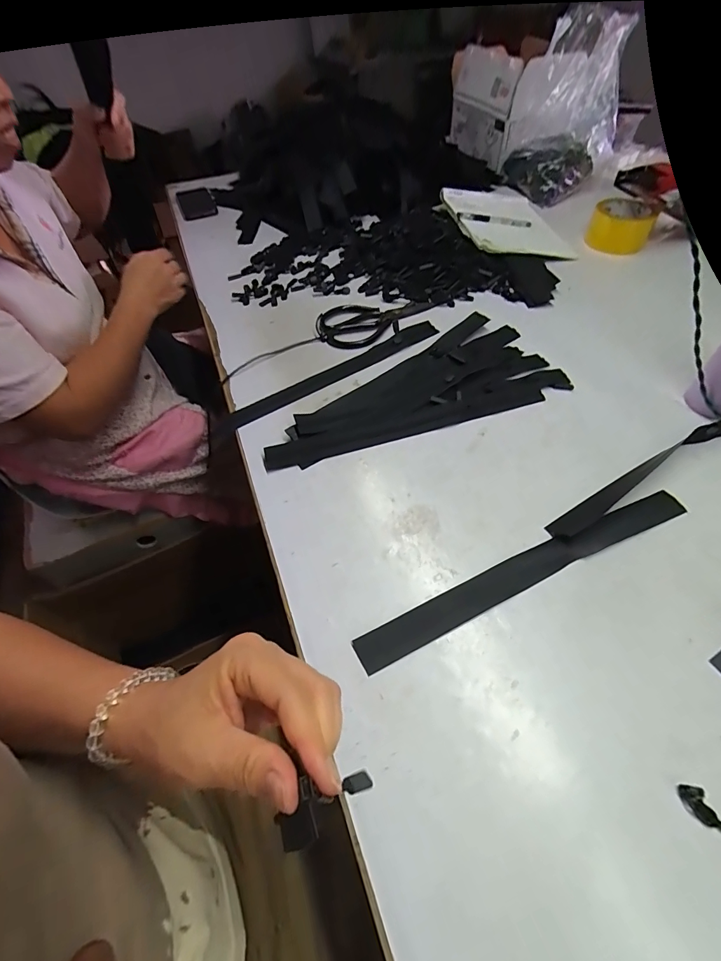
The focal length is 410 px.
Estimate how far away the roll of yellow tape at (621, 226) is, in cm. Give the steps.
Edge pixels: (587, 226), (654, 225)
Real size ≈ 12.6 cm
Apparent size = sqrt((654 - 587)^2 + (226 - 225)^2) = 67 px
Distance from the camera = focal length * real size / apparent size = 410 * 12.6 / 67 = 77.1 cm
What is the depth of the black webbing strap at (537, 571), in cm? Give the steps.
Edge pixels: (357, 658), (673, 496)
Real size ≈ 33.3 cm
Apparent size = sqrt((673 - 357)^2 + (658 - 496)^2) = 355 px
Distance from the camera = focal length * real size / apparent size = 410 * 33.3 / 355 = 38.5 cm
